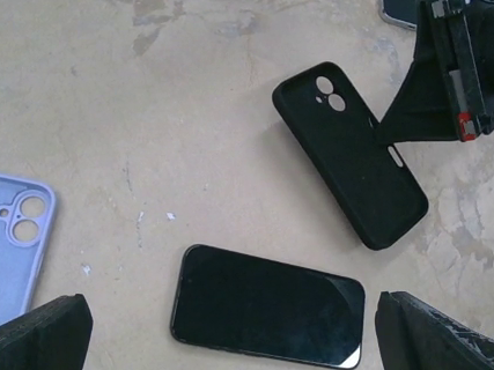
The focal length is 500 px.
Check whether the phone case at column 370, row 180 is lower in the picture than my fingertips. No.
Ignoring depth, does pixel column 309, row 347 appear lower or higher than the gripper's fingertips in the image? Lower.
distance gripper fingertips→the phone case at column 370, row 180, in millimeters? Roughly 292 millimetres.
